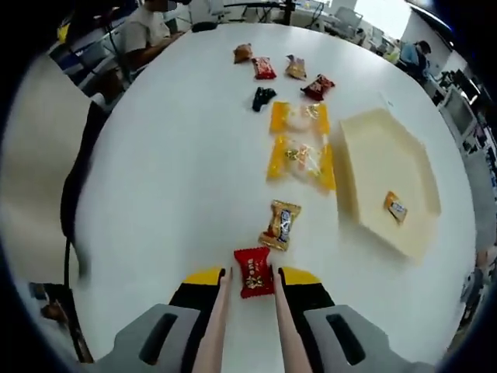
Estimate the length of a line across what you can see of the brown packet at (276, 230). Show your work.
Real span ≈ 4.3 cm
Edges: (271, 247), (286, 203)
Span in the image = √((286 − 271)² + (247 − 203)²) = 46 px
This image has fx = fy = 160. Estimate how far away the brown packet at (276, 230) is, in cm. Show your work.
Depth = focal length × real span / span in the image = 160 × 4.3 / 46 = 15.0 cm
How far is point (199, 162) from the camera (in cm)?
17.0
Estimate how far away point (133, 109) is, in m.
0.21
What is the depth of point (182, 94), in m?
0.21
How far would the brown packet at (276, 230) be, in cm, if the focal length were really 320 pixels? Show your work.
Depth = focal length × real span / span in the image = 320 × 4.3 / 46 = 29.9 cm
